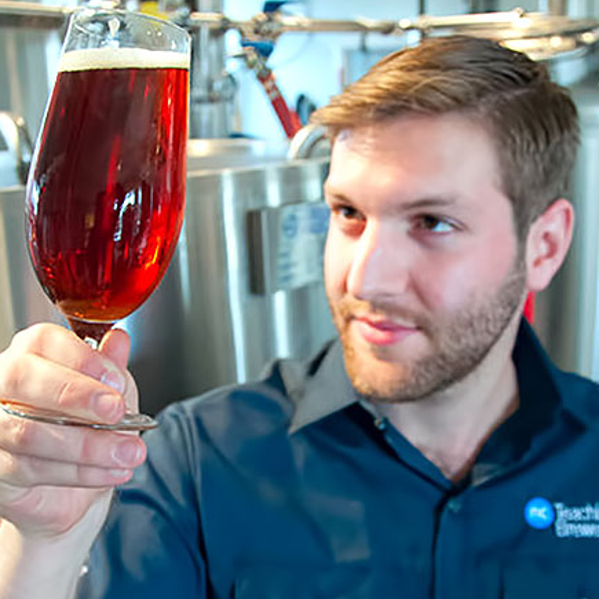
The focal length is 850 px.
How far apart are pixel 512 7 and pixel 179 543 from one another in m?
2.06

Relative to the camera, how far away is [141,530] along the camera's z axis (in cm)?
78

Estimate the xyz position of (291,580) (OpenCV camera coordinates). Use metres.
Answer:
(-0.01, 0.27, 0.80)

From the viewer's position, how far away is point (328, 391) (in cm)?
85

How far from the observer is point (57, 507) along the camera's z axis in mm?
439

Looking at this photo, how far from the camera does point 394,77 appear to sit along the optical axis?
809mm

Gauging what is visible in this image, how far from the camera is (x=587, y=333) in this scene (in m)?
1.77

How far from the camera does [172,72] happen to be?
38cm

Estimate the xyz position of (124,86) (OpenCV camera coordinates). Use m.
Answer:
(-0.07, -0.09, 0.36)

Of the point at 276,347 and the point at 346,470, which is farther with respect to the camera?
the point at 276,347

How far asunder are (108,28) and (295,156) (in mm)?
721

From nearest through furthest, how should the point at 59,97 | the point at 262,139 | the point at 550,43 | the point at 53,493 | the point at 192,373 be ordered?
the point at 59,97
the point at 53,493
the point at 192,373
the point at 262,139
the point at 550,43

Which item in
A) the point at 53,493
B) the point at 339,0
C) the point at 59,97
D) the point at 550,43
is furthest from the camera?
the point at 339,0

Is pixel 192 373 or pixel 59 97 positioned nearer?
pixel 59 97

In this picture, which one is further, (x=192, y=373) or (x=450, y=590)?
(x=192, y=373)

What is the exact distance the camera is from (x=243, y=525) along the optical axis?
32.0 inches

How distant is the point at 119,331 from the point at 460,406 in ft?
1.80

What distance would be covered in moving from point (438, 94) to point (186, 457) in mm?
421

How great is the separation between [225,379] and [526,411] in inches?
14.3

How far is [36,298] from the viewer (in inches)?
29.0

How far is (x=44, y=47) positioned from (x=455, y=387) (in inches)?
28.3

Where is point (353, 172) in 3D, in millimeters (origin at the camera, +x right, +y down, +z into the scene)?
(51, -120, 817)

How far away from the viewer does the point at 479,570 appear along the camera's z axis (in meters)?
0.81
